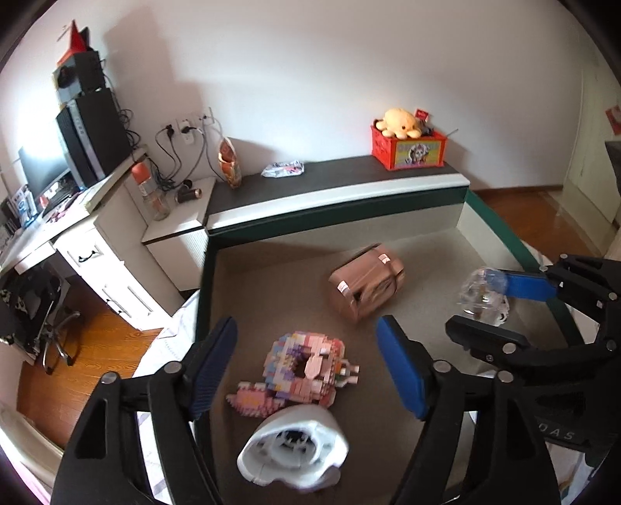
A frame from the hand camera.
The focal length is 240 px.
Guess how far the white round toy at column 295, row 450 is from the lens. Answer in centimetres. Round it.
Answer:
10 centimetres
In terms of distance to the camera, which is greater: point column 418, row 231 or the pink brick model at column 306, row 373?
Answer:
Point column 418, row 231
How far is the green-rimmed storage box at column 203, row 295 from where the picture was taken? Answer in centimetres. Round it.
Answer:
16 centimetres
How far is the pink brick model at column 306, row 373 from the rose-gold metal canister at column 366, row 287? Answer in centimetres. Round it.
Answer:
7 centimetres
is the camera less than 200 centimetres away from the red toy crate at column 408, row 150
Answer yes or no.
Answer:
Yes
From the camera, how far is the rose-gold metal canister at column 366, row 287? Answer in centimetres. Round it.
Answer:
16 centimetres
